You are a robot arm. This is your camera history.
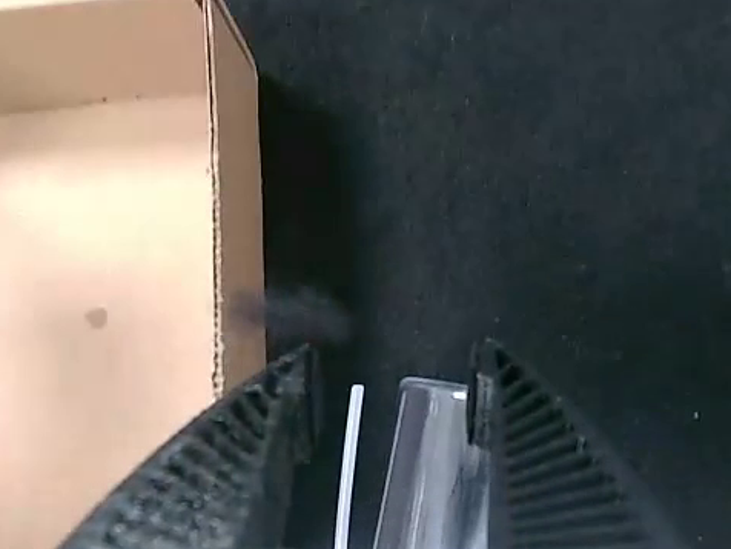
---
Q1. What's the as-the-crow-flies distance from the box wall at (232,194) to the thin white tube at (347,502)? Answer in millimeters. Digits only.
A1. 88

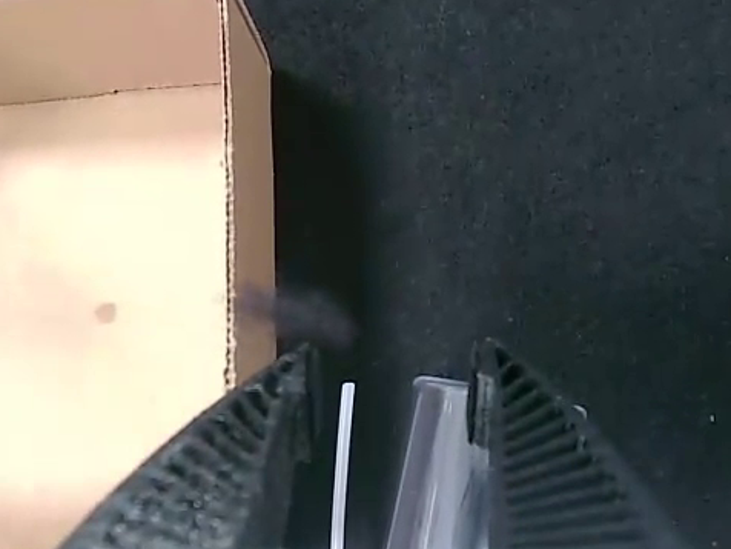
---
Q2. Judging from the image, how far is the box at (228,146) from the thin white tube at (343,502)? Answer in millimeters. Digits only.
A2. 98

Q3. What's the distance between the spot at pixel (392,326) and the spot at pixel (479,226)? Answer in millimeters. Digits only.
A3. 37

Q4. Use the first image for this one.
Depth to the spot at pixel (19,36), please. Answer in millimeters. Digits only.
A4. 183

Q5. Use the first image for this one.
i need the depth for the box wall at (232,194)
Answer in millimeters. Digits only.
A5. 175

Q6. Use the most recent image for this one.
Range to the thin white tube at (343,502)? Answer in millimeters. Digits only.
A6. 189

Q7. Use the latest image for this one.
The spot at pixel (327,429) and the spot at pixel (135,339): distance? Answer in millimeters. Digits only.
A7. 62

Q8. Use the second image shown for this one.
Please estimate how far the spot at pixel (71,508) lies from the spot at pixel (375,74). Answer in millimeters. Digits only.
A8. 152

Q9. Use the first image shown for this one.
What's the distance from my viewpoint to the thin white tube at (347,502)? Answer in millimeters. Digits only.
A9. 190

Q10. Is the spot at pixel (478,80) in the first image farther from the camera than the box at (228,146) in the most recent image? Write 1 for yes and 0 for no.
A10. 1

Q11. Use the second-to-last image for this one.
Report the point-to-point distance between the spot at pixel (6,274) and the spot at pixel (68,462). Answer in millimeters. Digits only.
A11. 60

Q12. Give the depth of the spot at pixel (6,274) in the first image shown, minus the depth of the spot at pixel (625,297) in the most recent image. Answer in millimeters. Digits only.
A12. 28

